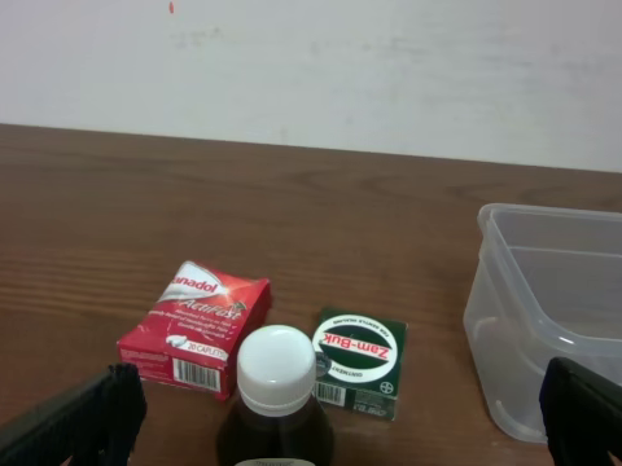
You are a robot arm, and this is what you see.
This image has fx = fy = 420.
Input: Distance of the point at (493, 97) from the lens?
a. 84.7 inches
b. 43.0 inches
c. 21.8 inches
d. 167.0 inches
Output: c. 21.8 inches
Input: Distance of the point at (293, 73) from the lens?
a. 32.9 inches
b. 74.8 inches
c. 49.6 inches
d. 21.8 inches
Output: d. 21.8 inches
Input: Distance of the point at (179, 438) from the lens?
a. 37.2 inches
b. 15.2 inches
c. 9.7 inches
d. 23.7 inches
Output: c. 9.7 inches
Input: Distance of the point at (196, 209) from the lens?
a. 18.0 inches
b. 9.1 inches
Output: a. 18.0 inches
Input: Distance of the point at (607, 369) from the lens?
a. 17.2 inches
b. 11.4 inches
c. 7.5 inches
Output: c. 7.5 inches
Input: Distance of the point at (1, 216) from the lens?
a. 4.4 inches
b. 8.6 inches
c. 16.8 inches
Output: c. 16.8 inches
